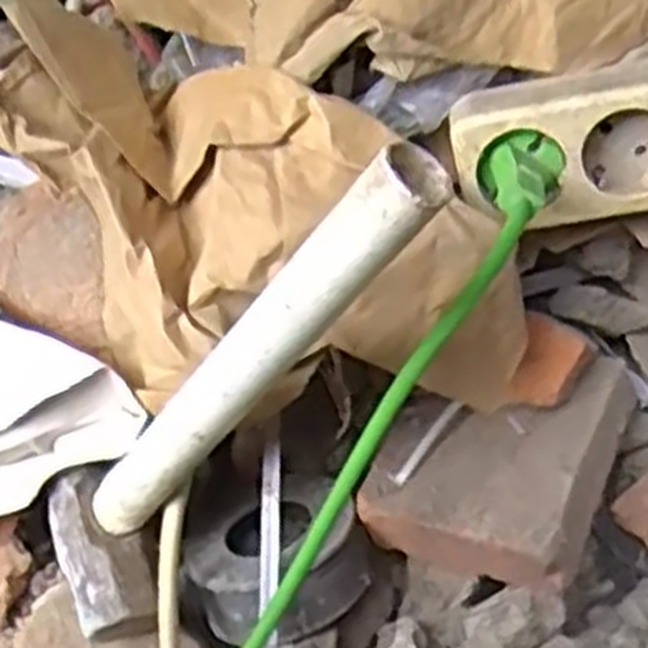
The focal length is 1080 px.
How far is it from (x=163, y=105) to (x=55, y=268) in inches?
3.69

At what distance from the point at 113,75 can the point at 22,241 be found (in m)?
0.093

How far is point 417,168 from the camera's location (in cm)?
34.0

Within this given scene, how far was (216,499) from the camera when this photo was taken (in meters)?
0.554

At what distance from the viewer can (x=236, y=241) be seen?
440 millimetres

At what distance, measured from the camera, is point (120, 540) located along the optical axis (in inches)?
19.49

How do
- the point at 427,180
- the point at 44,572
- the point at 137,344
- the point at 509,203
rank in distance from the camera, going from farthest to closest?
the point at 44,572 > the point at 137,344 > the point at 509,203 > the point at 427,180

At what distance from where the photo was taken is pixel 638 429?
0.547 meters

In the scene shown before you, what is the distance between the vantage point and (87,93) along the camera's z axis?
46.5 centimetres

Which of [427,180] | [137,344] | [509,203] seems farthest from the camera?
[137,344]

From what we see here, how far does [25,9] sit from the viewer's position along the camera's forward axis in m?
0.464

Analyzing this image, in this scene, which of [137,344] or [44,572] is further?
[44,572]

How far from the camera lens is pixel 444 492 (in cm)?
49.9

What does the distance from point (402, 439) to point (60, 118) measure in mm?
221

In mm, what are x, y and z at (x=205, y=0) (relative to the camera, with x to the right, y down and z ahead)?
(-59, -161, 529)

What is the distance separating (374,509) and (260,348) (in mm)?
154

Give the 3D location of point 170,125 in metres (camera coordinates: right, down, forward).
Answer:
(-0.072, -0.093, 0.503)

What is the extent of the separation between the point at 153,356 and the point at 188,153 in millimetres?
89

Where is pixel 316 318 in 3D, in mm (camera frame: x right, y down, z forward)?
(-3, -2, 368)

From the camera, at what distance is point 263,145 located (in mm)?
446

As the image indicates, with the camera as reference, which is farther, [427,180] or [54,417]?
[54,417]

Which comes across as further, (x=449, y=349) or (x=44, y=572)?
(x=44, y=572)

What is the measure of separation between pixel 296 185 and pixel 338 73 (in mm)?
58
